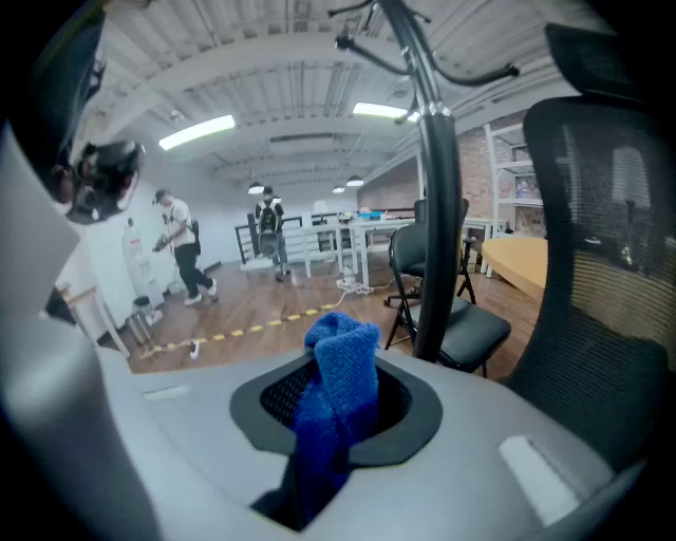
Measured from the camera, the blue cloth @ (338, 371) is 7 cm away.
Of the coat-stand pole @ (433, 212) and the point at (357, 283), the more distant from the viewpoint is the point at (357, 283).
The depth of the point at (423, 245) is 63 cm.
